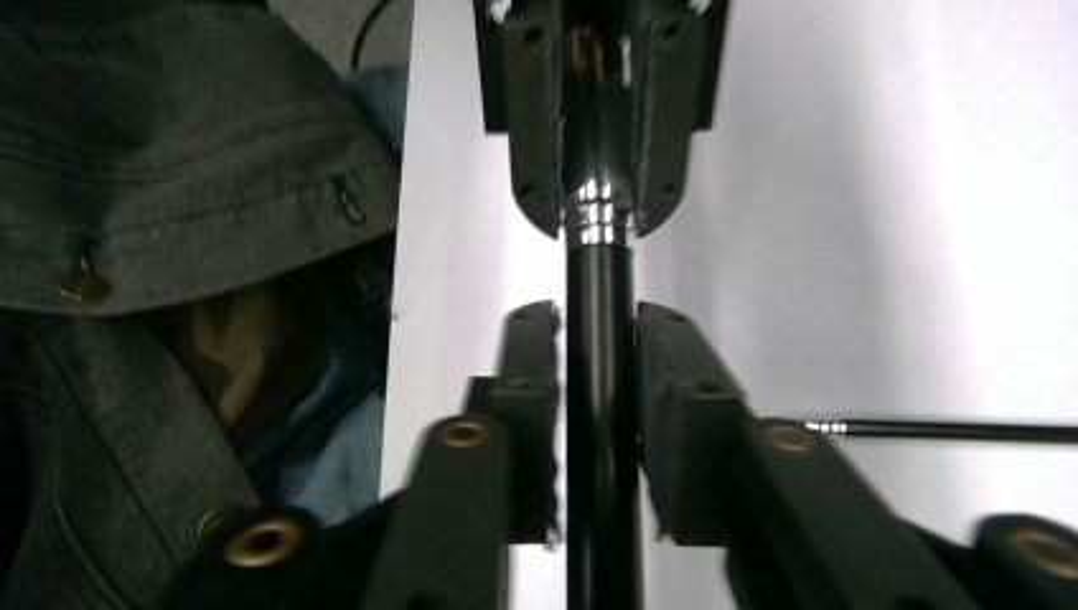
how wide is the silver ferrule @ (596, 209), more than 24 millimetres? Yes or no?
No
Give me the range from the camera to the silver ferrule @ (596, 209). Tell me briefly.
From the lens, the silver ferrule @ (596, 209) is about 97 millimetres away.
